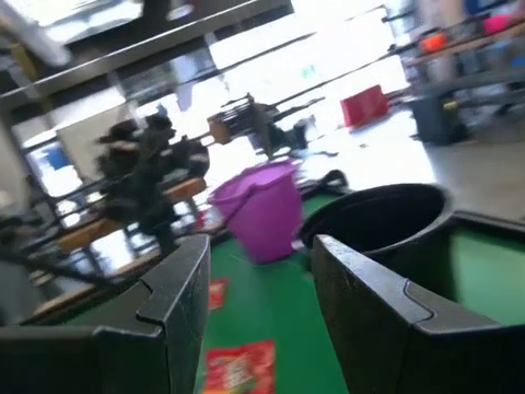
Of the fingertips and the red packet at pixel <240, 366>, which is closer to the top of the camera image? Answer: The fingertips.
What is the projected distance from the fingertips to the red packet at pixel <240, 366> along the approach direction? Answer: About 18cm.
